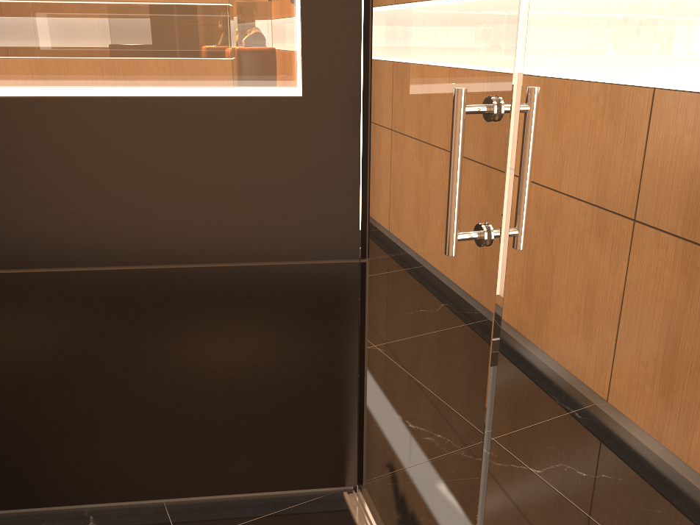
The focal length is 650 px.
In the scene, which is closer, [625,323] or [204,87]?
[204,87]

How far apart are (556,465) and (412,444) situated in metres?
1.10

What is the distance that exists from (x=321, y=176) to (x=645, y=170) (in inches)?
52.7

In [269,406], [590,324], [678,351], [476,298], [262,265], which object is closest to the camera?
[476,298]

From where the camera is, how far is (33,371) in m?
2.12

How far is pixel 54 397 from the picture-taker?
7.09 ft

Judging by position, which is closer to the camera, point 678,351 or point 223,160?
point 223,160

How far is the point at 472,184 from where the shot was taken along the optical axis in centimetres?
131

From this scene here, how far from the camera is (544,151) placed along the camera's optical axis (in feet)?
10.4

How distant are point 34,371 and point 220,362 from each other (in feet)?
1.94

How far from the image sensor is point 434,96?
144 centimetres

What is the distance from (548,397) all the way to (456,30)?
2.24 metres

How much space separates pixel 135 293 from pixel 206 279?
226mm

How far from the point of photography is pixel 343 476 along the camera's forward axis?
2.38 metres

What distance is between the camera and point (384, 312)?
6.28 ft

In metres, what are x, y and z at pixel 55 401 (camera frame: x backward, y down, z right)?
(-2.17, 0.46, -0.97)

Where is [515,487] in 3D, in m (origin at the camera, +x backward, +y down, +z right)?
(-2.48, 0.86, 0.63)

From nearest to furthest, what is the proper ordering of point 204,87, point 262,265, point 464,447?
point 464,447 → point 204,87 → point 262,265

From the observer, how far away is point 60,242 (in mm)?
1996

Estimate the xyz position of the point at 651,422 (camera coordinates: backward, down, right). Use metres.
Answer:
(-2.61, 0.64, 1.22)

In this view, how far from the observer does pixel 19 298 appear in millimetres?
2039

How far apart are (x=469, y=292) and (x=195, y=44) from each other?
42.9 inches

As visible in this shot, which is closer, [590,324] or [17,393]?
[17,393]
